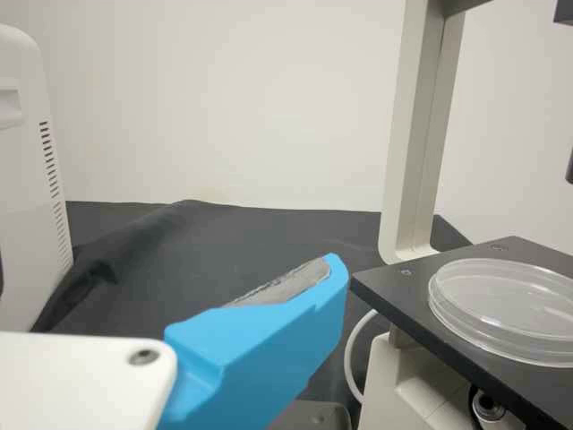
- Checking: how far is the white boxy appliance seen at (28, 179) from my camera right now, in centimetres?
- 45.0 cm
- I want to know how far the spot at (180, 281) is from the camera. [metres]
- 0.558 m
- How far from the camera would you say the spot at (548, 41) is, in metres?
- 0.716 m
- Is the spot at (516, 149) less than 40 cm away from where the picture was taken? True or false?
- false
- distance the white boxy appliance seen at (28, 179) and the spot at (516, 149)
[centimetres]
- 84.1 cm
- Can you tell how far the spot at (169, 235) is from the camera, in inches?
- 27.4 in
